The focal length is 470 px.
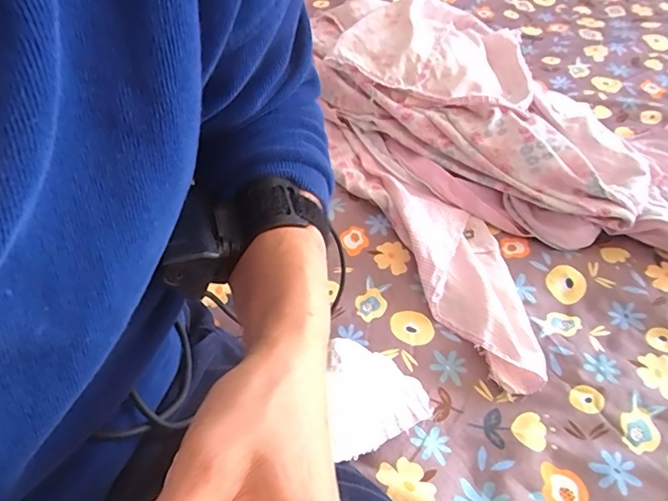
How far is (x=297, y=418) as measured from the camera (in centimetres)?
18.7

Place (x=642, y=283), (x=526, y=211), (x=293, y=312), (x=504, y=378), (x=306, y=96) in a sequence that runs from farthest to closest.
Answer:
(x=526, y=211) > (x=642, y=283) > (x=504, y=378) > (x=306, y=96) > (x=293, y=312)

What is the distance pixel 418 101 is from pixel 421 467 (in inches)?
19.73

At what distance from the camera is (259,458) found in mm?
172

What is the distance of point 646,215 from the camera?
58.0cm

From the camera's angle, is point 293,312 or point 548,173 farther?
point 548,173

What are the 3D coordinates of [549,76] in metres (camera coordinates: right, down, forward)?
(0.410, -0.328, 0.904)

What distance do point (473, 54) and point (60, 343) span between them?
723mm

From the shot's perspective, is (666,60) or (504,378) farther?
(666,60)

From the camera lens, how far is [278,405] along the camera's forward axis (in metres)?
0.185

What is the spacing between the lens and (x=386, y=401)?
40.5 centimetres

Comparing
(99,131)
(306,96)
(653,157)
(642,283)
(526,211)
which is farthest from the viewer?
(653,157)

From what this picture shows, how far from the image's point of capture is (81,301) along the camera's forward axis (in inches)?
7.63

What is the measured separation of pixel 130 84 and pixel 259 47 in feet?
0.289

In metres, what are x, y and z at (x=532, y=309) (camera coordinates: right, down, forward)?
(0.232, 0.071, 0.536)

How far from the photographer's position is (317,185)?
11.81 inches

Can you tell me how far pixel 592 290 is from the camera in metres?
0.562

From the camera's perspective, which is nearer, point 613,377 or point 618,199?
point 613,377

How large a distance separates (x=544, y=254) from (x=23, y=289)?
22.47 inches

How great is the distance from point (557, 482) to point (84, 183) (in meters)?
0.438

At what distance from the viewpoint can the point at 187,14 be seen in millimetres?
177

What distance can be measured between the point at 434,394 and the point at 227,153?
1.046ft

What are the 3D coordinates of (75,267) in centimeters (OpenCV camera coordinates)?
(-10.4, 0.7, 18.9)
